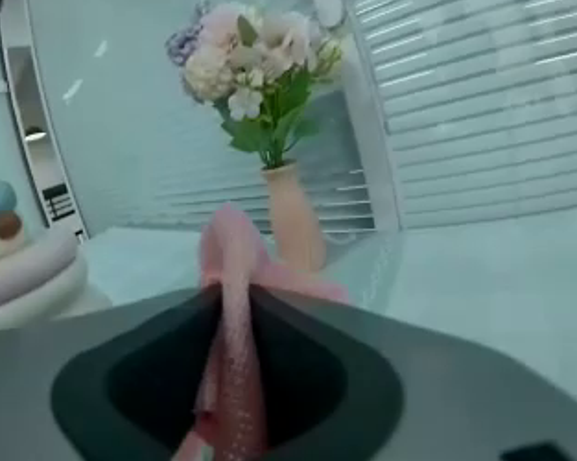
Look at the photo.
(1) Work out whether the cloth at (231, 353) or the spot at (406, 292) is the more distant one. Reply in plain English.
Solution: the spot at (406, 292)
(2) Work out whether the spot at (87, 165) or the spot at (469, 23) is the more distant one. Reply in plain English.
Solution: the spot at (87, 165)
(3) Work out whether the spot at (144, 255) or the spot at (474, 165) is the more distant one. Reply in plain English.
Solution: the spot at (144, 255)
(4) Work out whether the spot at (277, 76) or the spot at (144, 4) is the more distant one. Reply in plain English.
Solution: the spot at (144, 4)
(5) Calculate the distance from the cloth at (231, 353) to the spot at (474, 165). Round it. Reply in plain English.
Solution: Close to 33 cm.
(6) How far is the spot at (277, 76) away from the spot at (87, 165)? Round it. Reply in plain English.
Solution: Estimated: 85 cm.
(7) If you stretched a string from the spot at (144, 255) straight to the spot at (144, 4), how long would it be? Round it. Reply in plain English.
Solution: About 51 cm apart.
